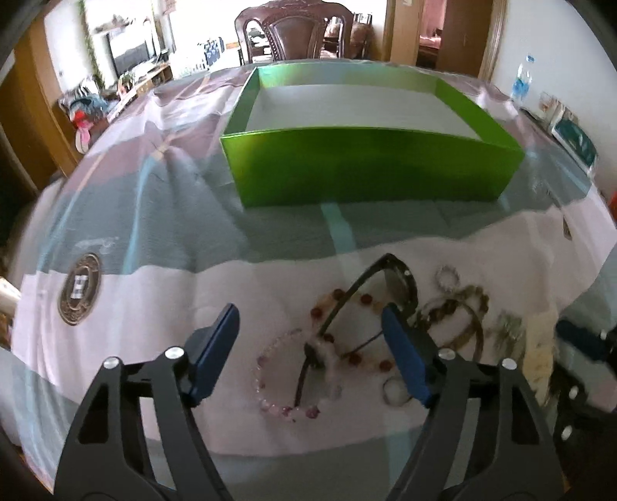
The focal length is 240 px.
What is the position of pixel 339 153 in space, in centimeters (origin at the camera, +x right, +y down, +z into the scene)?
(2.1, -6.4, 15.8)

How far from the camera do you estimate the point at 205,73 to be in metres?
0.501

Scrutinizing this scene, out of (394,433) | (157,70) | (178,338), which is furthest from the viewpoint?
(157,70)

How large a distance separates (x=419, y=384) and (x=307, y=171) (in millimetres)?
151

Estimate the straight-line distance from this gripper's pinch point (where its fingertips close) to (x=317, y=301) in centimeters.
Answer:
2.3

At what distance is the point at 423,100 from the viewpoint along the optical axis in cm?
26.9

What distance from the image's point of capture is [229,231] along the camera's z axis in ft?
0.610

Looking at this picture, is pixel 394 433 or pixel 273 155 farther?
pixel 273 155

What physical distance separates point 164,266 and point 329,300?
5.08 inches

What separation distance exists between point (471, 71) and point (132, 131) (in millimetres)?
3237

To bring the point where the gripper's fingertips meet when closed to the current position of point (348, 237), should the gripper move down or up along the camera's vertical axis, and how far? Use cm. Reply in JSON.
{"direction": "up", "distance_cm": 4.0}

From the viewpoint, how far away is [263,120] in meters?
0.236

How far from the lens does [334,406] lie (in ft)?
0.381

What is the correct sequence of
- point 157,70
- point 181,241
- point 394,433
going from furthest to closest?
point 157,70
point 181,241
point 394,433

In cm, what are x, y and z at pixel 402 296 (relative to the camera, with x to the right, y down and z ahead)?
(6.4, 3.6, 15.1)

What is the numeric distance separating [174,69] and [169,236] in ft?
15.685

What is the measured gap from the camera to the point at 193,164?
0.241 metres

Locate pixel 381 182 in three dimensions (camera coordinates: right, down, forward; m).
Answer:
(0.059, -0.051, 0.182)

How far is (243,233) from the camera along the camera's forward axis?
7.25 inches

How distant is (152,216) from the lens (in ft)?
0.630

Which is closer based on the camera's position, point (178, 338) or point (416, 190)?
point (178, 338)

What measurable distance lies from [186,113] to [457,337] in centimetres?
48.7

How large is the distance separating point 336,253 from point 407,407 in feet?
0.392

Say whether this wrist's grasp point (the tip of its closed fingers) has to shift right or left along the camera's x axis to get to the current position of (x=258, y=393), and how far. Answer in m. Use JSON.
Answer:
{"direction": "left", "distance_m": 0.030}

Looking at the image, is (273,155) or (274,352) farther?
(273,155)

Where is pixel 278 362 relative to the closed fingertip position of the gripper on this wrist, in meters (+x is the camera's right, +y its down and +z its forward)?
(-0.018, 0.037, 0.001)

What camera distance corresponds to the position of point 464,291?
15.0 centimetres
